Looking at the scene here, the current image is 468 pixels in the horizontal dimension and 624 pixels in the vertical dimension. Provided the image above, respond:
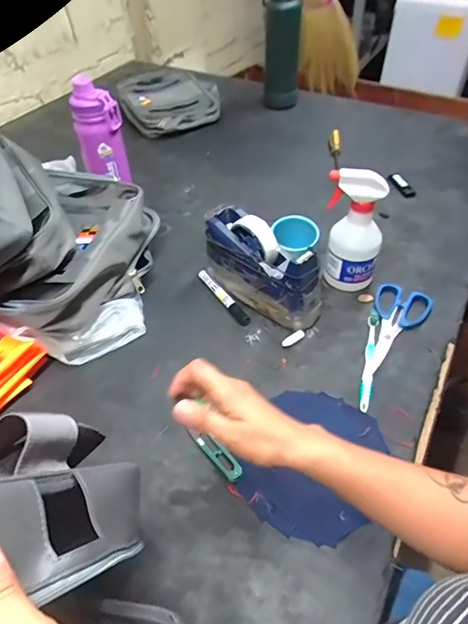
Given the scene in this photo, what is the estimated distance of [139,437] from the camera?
529 mm

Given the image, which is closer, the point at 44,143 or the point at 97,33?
the point at 44,143

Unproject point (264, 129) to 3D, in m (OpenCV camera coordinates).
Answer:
(0.081, -0.489, 1.153)

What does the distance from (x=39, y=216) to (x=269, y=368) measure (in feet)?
1.201

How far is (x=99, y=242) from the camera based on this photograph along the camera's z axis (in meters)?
0.610

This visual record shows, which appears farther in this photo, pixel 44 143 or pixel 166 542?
pixel 44 143

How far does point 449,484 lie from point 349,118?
3.431 feet

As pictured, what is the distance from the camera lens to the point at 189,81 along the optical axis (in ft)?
3.916

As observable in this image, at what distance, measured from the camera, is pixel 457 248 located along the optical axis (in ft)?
2.543

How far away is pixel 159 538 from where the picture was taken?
44.7 centimetres

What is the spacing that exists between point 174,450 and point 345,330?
30.2 centimetres

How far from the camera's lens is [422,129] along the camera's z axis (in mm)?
1024

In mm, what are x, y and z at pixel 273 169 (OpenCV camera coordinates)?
(84, -305, 919)

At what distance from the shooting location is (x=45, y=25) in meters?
1.217

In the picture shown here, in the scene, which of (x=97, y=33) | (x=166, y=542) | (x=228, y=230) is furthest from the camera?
(x=97, y=33)

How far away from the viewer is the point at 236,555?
435 mm

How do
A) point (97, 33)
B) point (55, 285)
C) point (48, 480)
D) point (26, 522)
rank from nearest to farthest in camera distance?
1. point (26, 522)
2. point (48, 480)
3. point (55, 285)
4. point (97, 33)

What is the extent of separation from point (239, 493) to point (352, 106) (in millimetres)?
1051

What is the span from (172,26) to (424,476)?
1.610 m

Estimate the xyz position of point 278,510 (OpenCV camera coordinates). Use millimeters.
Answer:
(48, 216, 463)

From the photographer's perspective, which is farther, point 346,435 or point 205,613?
point 346,435

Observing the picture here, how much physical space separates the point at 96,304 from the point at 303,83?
1689 mm

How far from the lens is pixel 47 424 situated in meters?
0.287
